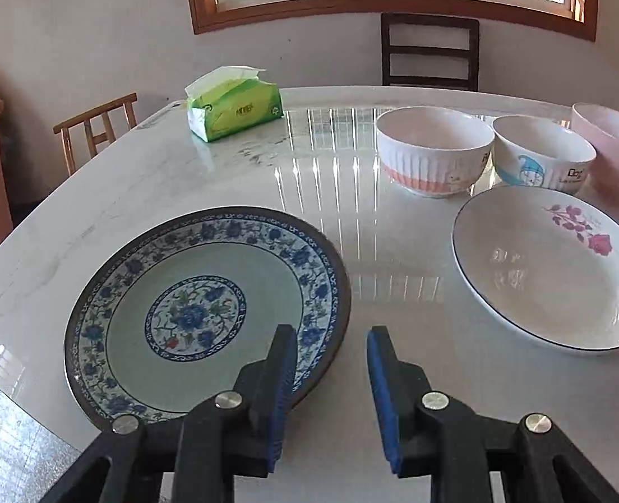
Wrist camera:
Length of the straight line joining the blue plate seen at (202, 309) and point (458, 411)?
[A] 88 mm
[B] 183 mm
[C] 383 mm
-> B
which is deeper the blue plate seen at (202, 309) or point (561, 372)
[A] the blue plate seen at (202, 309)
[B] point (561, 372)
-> A
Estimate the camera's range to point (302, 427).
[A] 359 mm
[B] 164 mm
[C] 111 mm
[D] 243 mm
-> B
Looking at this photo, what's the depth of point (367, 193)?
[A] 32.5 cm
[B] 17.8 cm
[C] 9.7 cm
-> A
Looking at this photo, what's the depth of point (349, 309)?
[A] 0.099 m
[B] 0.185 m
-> B
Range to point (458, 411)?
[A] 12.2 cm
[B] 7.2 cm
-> B
